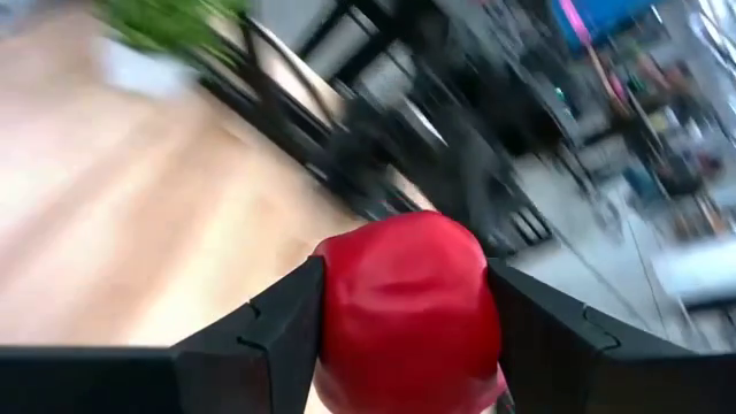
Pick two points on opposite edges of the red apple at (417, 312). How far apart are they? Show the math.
Physical size ≈ 4.3 cm
Endpoints: (323, 312), (497, 312)
Size in the image = 497 − 323 = 174 px
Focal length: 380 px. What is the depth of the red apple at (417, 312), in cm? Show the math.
Distance = focal length × physical size ÷ size in the image = 380 × 4.3 ÷ 174 = 9.4 cm
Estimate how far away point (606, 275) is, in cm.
414.6
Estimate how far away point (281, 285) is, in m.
0.084
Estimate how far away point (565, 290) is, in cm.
322.9
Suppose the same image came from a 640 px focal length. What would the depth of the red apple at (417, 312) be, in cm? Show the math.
Distance = focal length × physical size ÷ size in the image = 640 × 4.3 ÷ 174 = 15.8 cm
